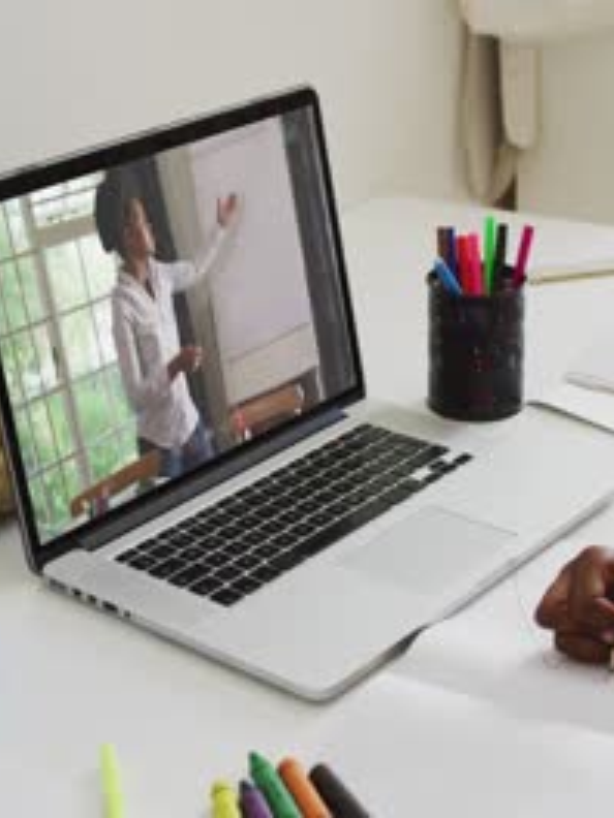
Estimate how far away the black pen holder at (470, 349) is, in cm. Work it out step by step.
Edge pixels: (476, 295), (476, 422)
Physical span parallel to the image plane ≈ 9.6 cm
Apparent span = 422 − 295 = 127 px
Focal length ≈ 1440 px
Depth = focal length × physical span / apparent span = 1440 × 9.6 / 127 = 108.9 cm
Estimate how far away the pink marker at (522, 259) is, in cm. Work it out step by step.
Edge pixels: (529, 224), (517, 286)
Physical span parallel to the image plane ≈ 4.8 cm
Apparent span = √((529 − 517)² + (286 − 224)²) = 63 px
Depth = focal length × physical span / apparent span = 1440 × 4.8 / 63 = 109.7 cm
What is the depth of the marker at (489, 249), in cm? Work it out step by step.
Edge pixels: (490, 215), (488, 293)
Physical span parallel to the image plane ≈ 6.0 cm
Apparent span = √((490 − 488)² + (293 − 215)²) = 78 px
Depth = focal length × physical span / apparent span = 1440 × 6.0 / 78 = 110.8 cm
